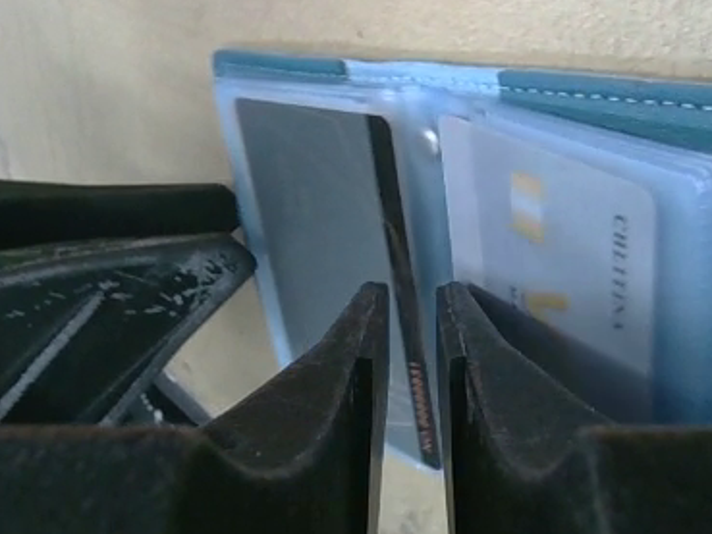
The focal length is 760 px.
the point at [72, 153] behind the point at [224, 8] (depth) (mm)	141
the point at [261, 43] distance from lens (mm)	183
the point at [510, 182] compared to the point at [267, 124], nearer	point at [510, 182]
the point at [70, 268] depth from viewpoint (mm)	180
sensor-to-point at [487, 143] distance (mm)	120
